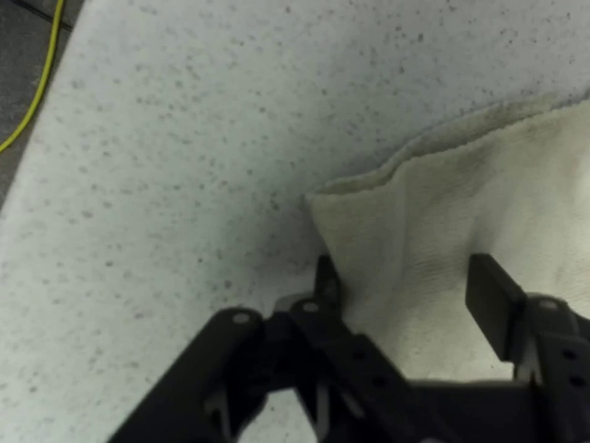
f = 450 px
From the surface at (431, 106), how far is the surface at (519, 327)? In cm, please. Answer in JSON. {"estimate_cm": 8.8}
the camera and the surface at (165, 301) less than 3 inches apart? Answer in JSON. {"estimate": false}
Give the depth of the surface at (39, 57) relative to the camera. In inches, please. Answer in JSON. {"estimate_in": 35.0}
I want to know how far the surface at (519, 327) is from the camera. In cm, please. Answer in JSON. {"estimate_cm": 12.5}
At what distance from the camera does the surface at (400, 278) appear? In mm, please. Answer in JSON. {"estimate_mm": 184}
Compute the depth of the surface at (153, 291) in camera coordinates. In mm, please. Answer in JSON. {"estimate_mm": 152}
